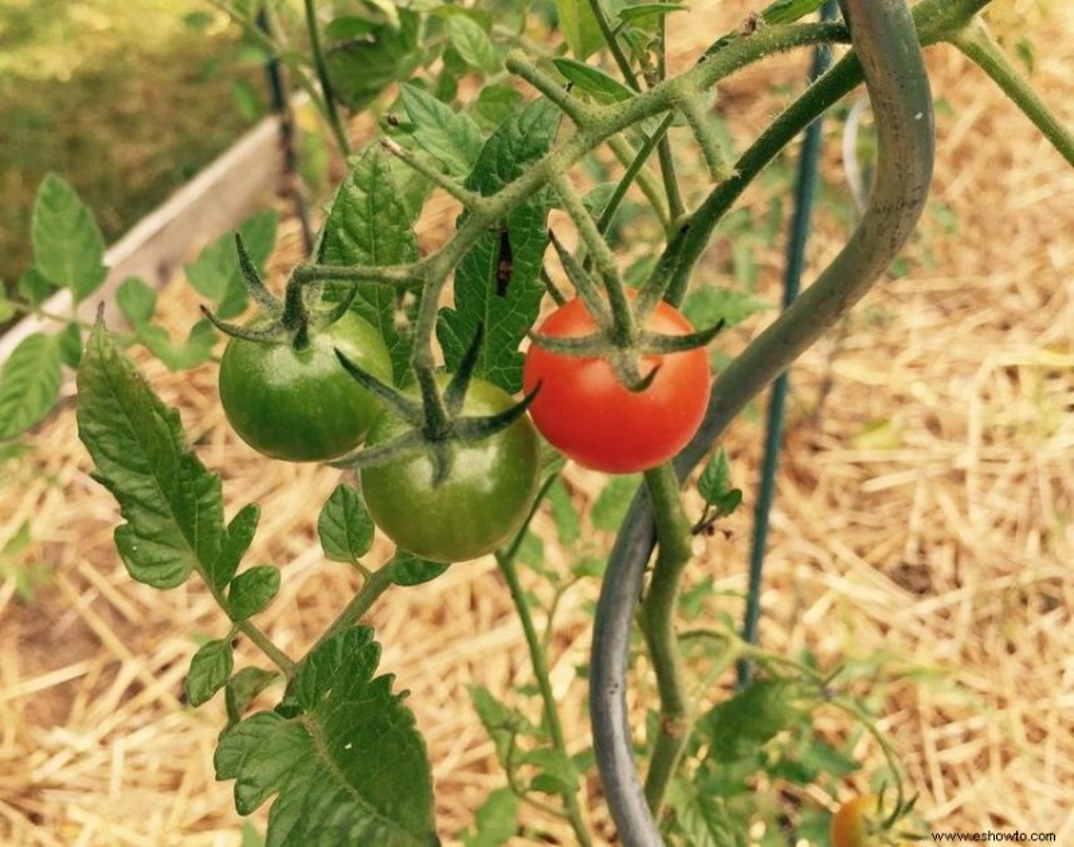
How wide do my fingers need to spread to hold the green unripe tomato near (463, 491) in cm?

3.3 cm

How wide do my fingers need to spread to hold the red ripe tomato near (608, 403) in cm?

3.3 cm

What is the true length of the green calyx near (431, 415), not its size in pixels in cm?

3.9 cm

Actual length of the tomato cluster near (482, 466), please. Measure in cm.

8.6 cm

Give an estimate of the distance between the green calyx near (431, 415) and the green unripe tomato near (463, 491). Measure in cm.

1.6 cm

